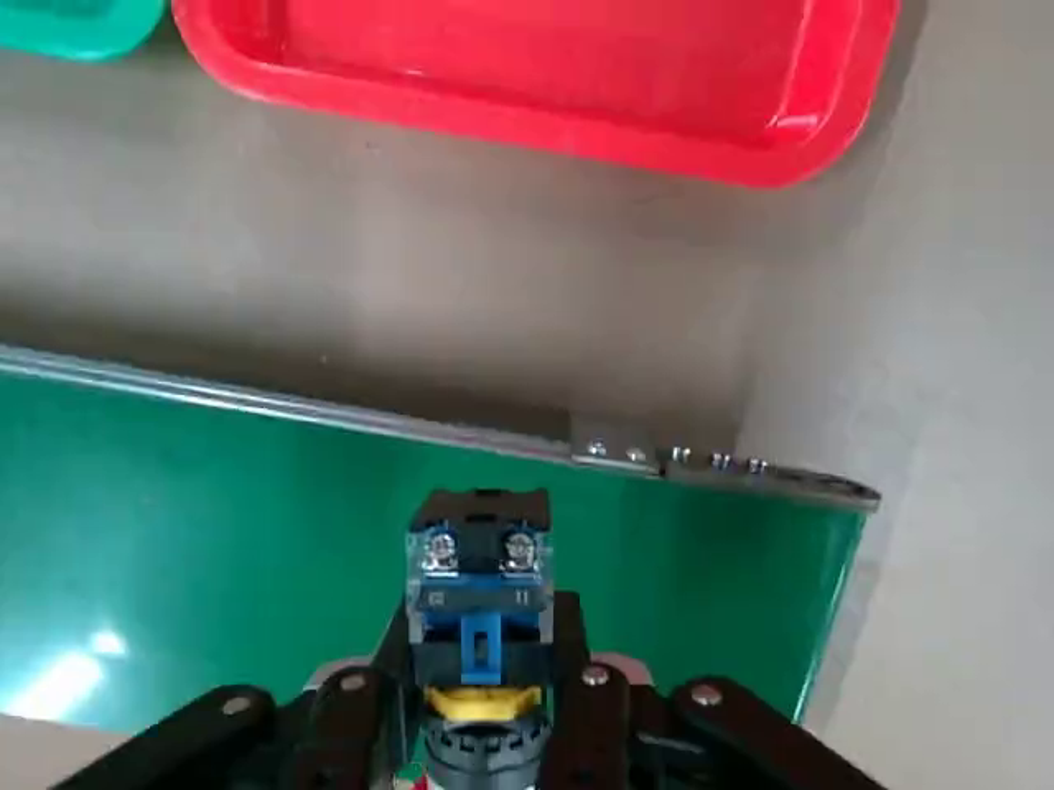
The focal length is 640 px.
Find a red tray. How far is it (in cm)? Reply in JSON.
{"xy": [745, 91], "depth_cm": 25.8}
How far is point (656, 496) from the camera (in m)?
0.234
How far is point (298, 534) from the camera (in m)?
0.243
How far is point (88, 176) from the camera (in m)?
0.281
